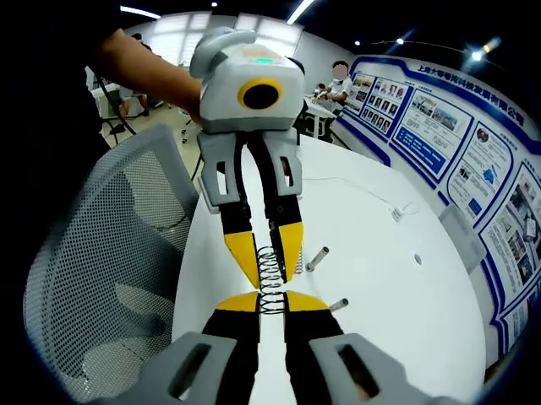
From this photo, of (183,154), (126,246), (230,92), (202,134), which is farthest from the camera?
(183,154)

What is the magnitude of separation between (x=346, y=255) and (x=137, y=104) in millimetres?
3785

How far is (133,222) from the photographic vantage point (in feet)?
0.66

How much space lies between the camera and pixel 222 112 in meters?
0.10

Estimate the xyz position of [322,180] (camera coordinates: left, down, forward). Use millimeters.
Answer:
(-149, -85, 524)

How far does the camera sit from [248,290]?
0.758 ft

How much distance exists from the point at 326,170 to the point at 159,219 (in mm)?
522

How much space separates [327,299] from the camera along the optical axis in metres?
0.25

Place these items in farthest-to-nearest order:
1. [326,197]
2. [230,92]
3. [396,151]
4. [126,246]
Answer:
[396,151]
[326,197]
[126,246]
[230,92]

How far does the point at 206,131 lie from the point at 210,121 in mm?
16

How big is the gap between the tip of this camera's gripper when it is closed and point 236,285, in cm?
13.1

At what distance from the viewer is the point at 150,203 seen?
239 millimetres

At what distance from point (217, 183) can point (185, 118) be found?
3225 millimetres

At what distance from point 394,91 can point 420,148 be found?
1.26m

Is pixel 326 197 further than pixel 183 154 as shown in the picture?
No

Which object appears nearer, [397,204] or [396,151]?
[397,204]

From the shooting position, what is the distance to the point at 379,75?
7.600 ft

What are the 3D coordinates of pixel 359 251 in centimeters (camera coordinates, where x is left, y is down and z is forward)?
(-18.8, 9.5, 34.9)

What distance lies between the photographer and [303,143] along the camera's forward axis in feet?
2.36

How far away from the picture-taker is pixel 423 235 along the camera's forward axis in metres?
0.50

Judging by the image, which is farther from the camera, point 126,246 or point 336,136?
point 336,136

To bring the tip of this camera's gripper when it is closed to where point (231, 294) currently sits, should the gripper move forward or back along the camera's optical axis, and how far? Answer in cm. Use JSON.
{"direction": "forward", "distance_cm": 9.4}

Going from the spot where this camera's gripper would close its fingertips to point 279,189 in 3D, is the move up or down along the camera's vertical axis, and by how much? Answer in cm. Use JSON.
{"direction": "up", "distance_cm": 7.6}

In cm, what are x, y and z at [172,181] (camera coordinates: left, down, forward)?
(18.4, -4.9, 28.5)

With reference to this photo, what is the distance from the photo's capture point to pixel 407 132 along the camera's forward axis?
1931mm

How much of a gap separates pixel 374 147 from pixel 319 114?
4.854 ft

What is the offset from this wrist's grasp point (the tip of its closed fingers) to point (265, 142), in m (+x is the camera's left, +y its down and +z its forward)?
(0.010, -0.116, 0.011)
